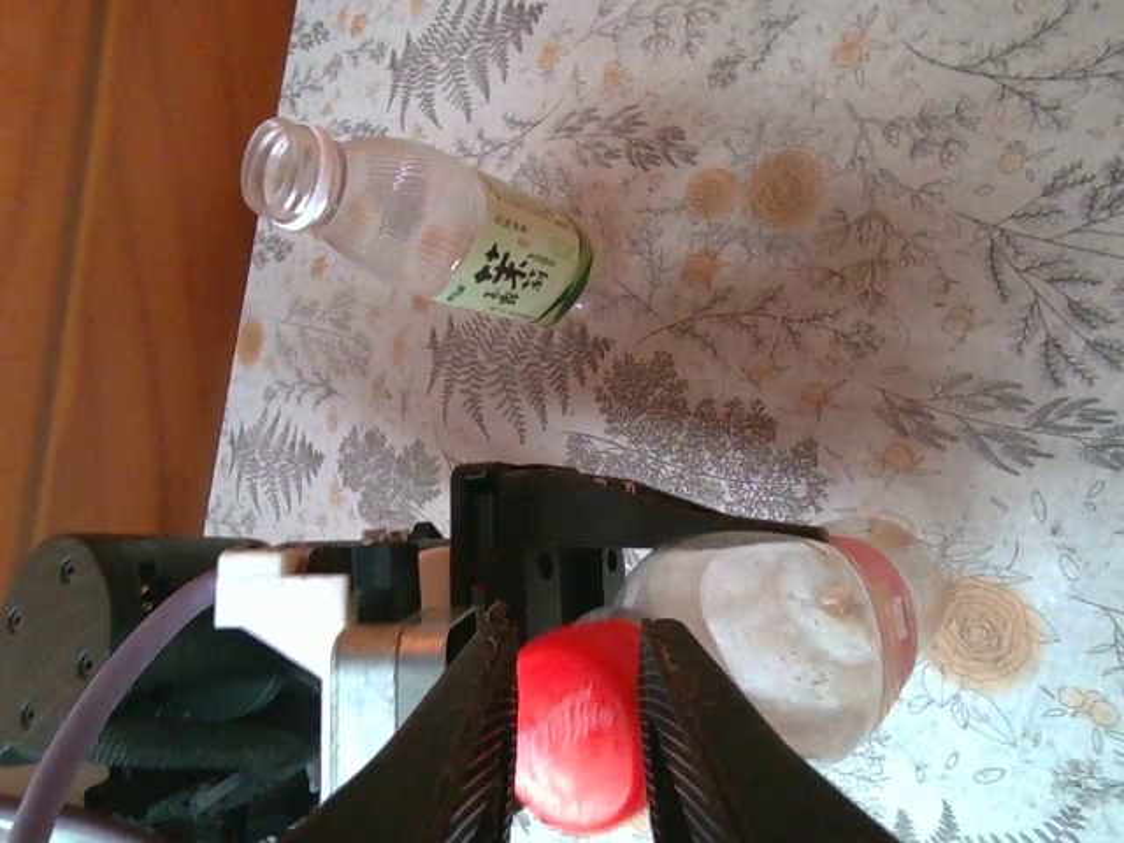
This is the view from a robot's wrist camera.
How long is the green-labelled bottle at pixel x=422, y=229 from one end to the other?
1. 353 mm
2. 172 mm
3. 84 mm
4. 41 mm

2

For my lab report, what is the width of the green-labelled bottle at pixel x=422, y=229?
1. 109 mm
2. 62 mm

2

Work out whether the red cap at pixel x=571, y=747 or the green-labelled bottle at pixel x=422, y=229 is the more distant one.
1. the green-labelled bottle
2. the red cap

1

